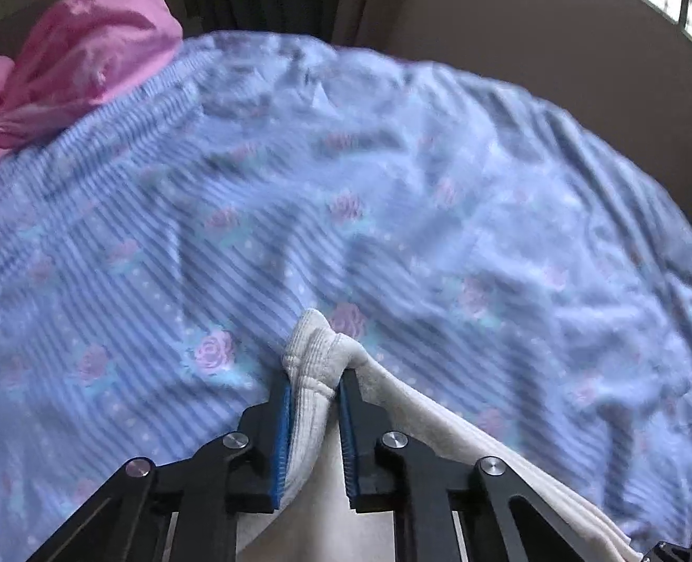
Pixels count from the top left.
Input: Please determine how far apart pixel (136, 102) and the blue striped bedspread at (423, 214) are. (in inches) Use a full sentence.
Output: The actual distance between pixel (136, 102) and the blue striped bedspread at (423, 214) is close to 12.0 in.
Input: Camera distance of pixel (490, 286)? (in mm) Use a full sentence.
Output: The distance between the lens and pixel (490, 286) is 157 mm.
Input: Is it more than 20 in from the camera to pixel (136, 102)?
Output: No
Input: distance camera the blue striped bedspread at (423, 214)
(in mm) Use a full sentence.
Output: From the viewpoint of this photo, the blue striped bedspread at (423, 214) is 178 mm away.
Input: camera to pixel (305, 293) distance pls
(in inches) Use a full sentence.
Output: From the lens, pixel (305, 293) is about 5.7 in away.
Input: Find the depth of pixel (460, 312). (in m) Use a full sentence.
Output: Along the camera's viewing axis, pixel (460, 312) is 0.147 m out.
